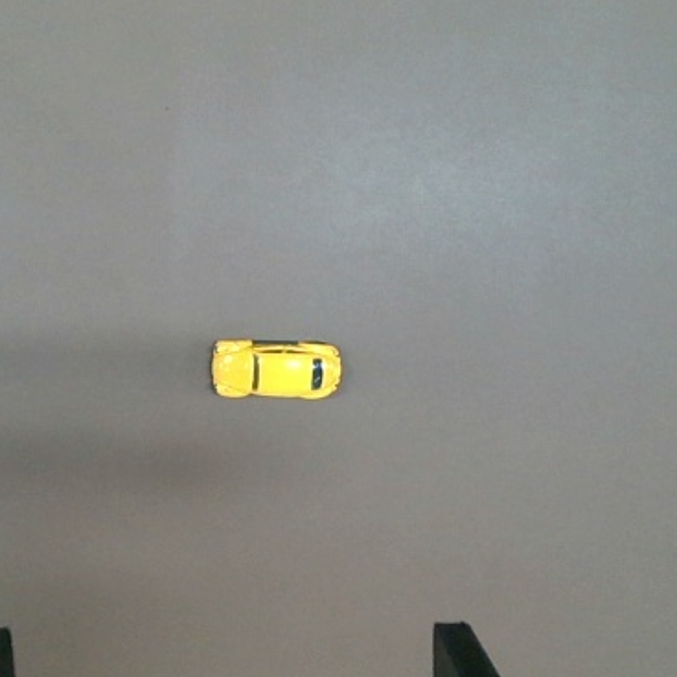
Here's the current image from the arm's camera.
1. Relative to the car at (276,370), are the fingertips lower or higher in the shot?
lower
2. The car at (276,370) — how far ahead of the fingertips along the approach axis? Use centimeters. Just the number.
41.1
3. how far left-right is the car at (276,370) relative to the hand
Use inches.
0.7 right
